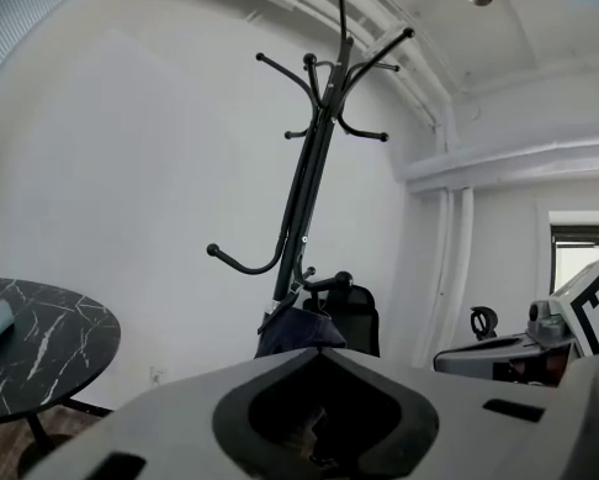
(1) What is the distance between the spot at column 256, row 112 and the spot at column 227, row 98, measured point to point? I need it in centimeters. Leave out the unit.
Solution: 18.0
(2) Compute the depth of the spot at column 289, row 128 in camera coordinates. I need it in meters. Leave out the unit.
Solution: 1.017
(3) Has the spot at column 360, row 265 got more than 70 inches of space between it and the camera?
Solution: no
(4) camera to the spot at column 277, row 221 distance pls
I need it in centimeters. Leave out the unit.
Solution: 96.7
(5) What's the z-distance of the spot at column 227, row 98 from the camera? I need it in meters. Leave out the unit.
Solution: 0.861
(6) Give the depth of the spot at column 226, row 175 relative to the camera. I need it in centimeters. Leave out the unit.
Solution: 85.8
